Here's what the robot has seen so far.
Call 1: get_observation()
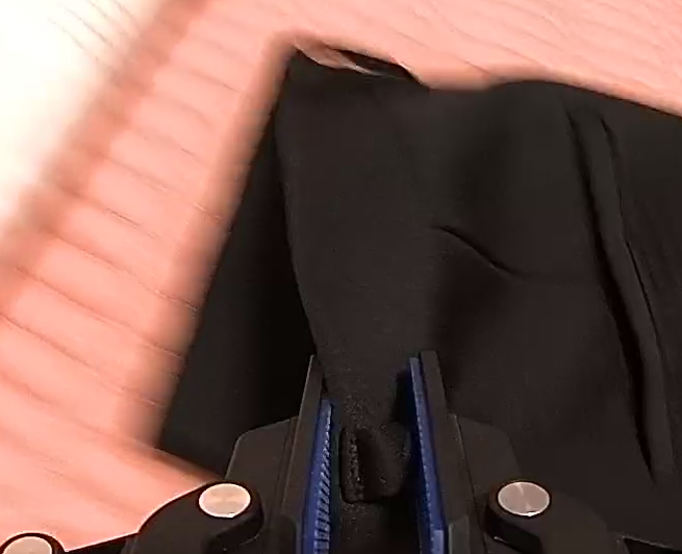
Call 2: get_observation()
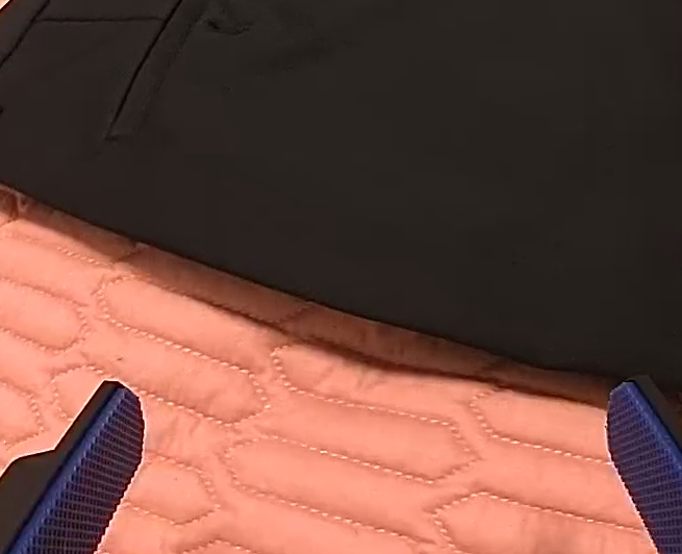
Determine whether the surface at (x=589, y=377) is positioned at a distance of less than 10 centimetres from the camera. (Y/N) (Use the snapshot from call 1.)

N.

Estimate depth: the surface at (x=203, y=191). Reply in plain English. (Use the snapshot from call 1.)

Roughly 23.5 centimetres.

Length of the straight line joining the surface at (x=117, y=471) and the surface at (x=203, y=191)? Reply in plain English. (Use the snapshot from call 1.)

I'd say 10.6 centimetres.

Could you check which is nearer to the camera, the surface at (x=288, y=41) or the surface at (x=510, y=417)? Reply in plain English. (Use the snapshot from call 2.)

It looks like the surface at (x=510, y=417) is nearer.

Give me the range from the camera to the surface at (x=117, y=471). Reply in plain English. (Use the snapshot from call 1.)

It's 19.5 centimetres away.

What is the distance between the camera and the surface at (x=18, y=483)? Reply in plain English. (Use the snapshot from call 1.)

Somewhere near 18.7 centimetres.

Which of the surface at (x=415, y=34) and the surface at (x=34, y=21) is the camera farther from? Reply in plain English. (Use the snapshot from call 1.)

That would be the surface at (x=415, y=34).

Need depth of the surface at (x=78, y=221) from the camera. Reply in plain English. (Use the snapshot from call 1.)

That's 22.4 centimetres.

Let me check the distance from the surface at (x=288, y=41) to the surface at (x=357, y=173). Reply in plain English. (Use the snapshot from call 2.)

Somewhere around 7.4 centimetres.

